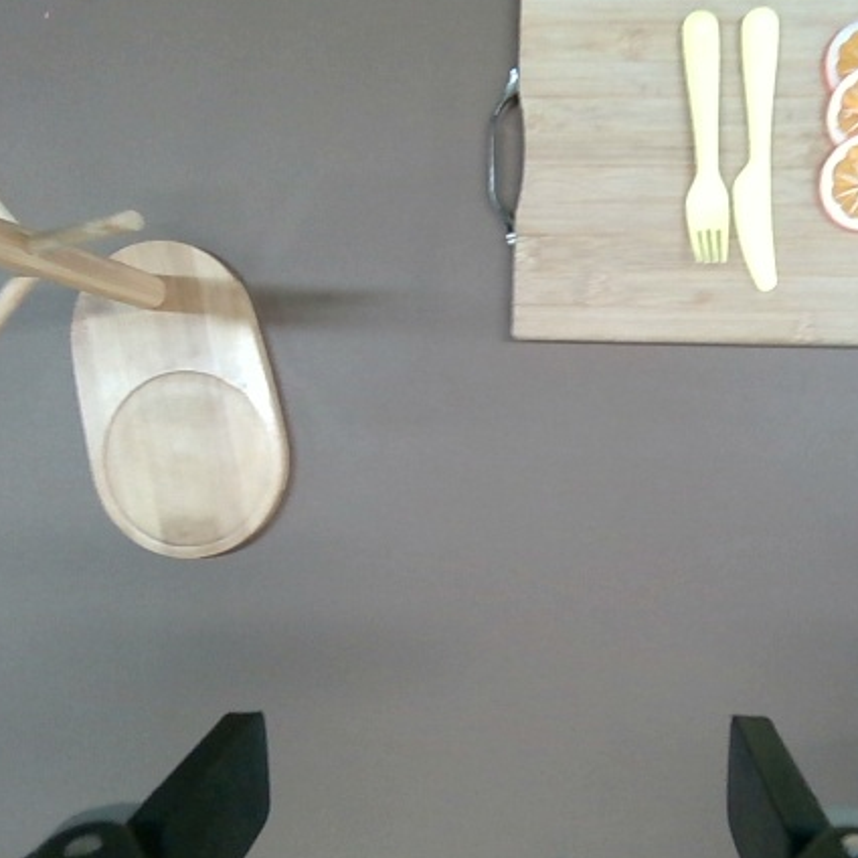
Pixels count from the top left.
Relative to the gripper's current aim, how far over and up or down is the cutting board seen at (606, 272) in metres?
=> 0.048 to the right and 0.154 up
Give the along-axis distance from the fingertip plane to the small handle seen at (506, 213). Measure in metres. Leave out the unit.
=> 0.368
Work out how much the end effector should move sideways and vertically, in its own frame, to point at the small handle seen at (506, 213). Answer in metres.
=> 0.016 to the left and 0.195 up
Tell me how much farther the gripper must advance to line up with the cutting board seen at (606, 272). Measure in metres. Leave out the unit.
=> 0.351
